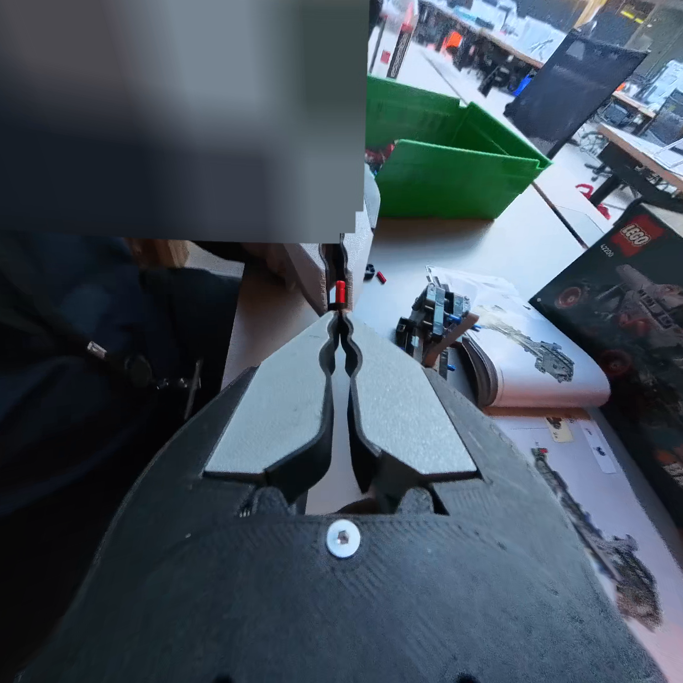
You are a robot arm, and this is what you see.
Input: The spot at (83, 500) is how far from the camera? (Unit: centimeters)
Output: 23.8 cm
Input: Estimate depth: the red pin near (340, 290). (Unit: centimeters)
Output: 14.9 cm
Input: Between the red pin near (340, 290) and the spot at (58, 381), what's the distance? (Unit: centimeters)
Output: 22.3 cm
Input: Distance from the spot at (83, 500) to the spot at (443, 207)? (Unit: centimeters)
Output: 53.1 cm
